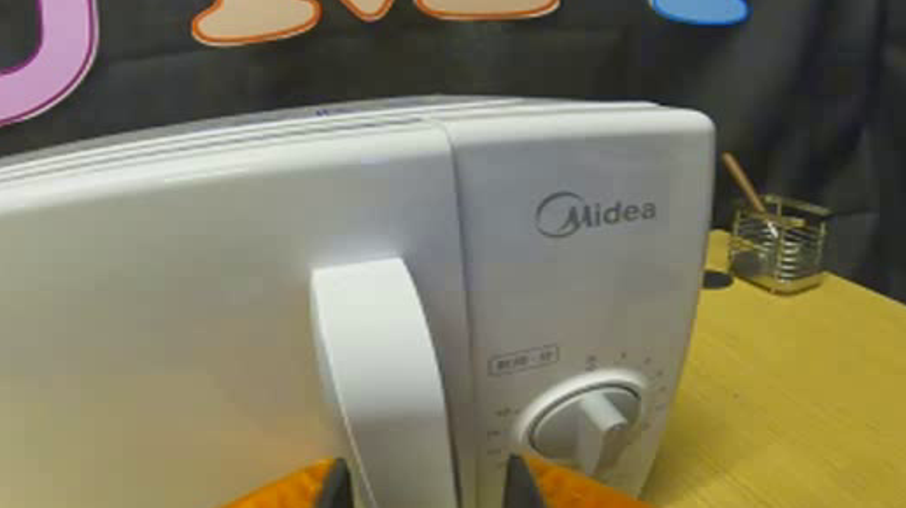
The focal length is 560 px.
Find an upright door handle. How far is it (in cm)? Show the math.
Location: (386, 416)
Endpoints: (340, 434), (448, 410)
Size in the image = √((448 − 340)² + (434 − 410)²) = 111 px
Actual size ≈ 2.4 cm
Depth = focal length × actual size / size in the image = 560 × 2.4 / 111 = 12.1 cm
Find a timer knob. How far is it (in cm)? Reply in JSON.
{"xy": [584, 424], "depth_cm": 15.6}
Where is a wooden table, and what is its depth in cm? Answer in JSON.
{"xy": [873, 442], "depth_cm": 24.4}
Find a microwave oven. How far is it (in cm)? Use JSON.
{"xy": [209, 319], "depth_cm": 12.8}
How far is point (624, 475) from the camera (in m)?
0.186
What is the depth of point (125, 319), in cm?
12.5
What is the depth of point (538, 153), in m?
0.127
